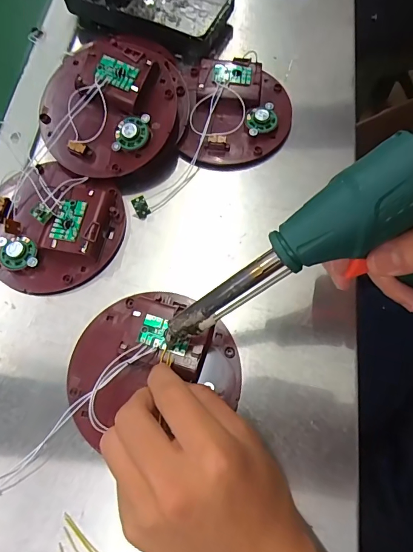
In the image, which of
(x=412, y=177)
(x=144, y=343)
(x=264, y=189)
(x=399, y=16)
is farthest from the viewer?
(x=399, y=16)

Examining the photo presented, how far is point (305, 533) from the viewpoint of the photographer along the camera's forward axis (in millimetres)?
221

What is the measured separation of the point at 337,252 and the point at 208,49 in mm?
304

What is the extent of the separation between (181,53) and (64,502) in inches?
16.35

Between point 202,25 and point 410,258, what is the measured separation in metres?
0.347

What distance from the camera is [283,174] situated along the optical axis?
0.350 metres

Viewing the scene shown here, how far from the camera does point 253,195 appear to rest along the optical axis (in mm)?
344

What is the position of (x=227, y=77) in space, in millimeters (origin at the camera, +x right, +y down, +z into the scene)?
(20, -183, 362)

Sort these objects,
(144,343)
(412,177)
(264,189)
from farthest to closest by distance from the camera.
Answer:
(264,189) > (144,343) > (412,177)

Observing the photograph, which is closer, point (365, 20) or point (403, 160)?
point (403, 160)

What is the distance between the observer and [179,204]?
1.126ft

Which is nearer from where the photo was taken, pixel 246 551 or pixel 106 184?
pixel 246 551

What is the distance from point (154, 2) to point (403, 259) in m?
0.395

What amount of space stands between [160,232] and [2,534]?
0.783 ft

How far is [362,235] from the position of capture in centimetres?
19.8

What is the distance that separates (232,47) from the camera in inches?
16.70

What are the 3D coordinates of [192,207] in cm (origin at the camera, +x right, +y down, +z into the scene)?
(-1.2, -6.0, 34.2)

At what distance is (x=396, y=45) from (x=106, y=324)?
85.6 centimetres

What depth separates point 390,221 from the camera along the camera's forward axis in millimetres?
191

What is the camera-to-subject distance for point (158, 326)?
0.276 metres

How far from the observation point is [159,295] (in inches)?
11.73

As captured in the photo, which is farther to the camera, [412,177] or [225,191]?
[225,191]

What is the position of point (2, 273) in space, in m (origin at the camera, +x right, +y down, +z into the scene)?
(-0.164, -0.002, 0.315)
